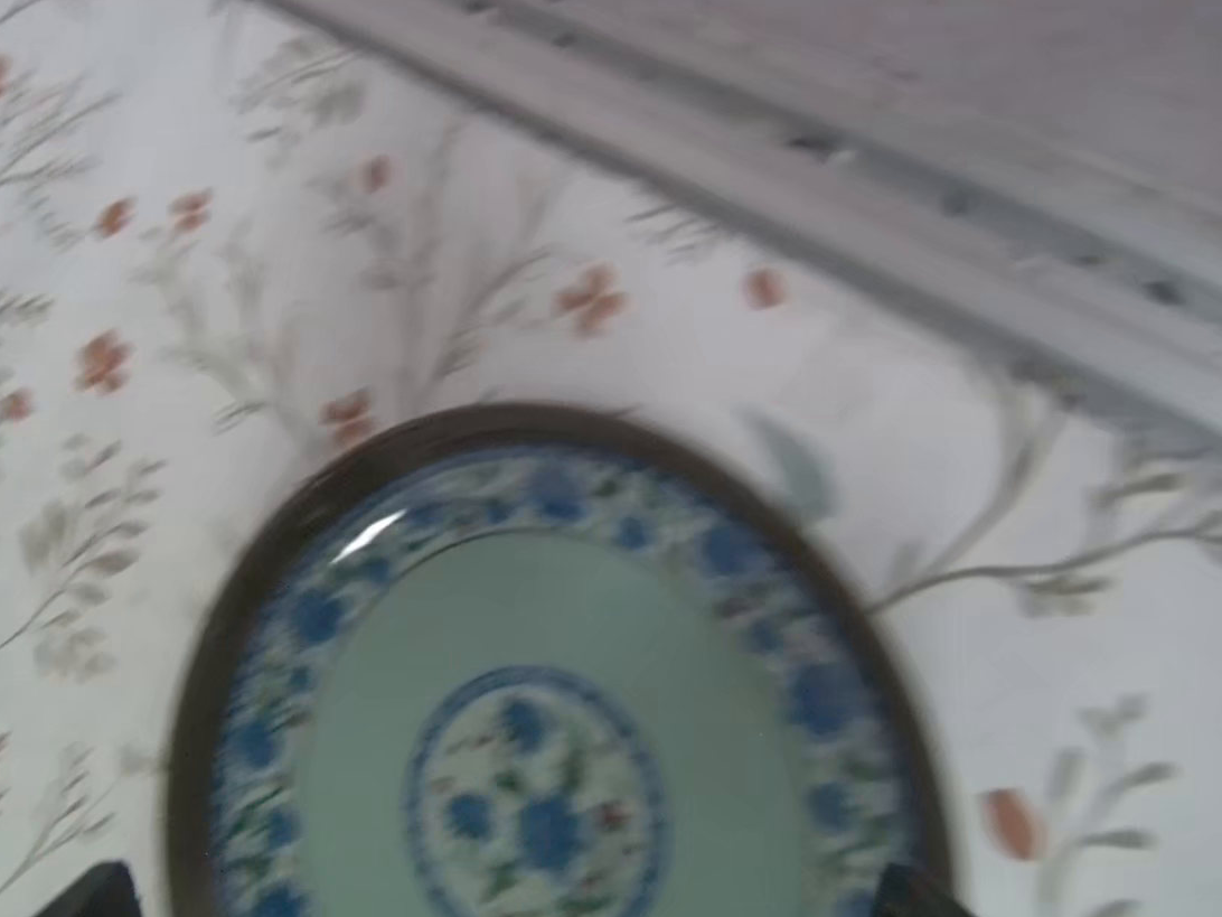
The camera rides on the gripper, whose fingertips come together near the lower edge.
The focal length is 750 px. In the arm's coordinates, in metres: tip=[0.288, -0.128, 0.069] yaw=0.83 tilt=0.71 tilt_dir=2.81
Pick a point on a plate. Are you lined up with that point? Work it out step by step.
Plate: pixel (545, 815)
Spot straight below the gripper: (605, 814)
Offset right in the image ≈ -0.012 m
Offset up in the image ≈ -0.002 m
Image right, in the arm's axes = (cos(yaw), sin(yaw)) = (cos(0.83), sin(0.83)) = (0.675, 0.738)
Image up, in the arm's axes = (-sin(yaw), cos(yaw)) = (-0.738, 0.675)
Move = offset right · image right + offset up · image up = -0.012 · (0.675, 0.738) + (-0.002) · (-0.738, 0.675) = (-0.007, -0.010) m
Goal = tip + move = (0.288, -0.128) + (-0.007, -0.010) = (0.281, -0.138) m
Length of the move = √((-0.007)² + (-0.010)²) = 0.012 m
Lined up (within 0.02 m)? 0.012 < 0.02, so yes
